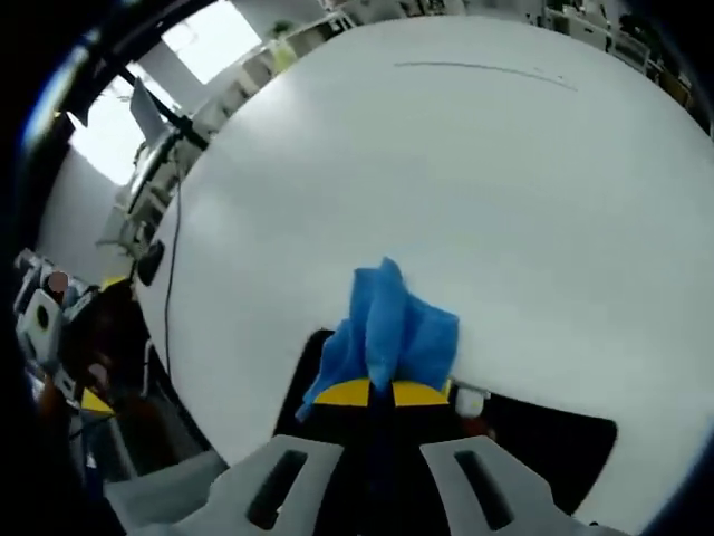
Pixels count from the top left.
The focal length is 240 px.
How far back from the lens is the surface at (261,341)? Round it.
0.17 meters
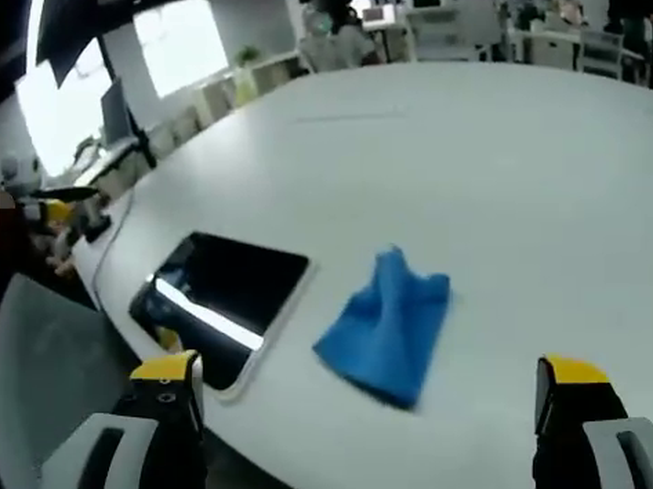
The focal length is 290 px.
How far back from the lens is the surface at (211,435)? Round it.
0.18 meters
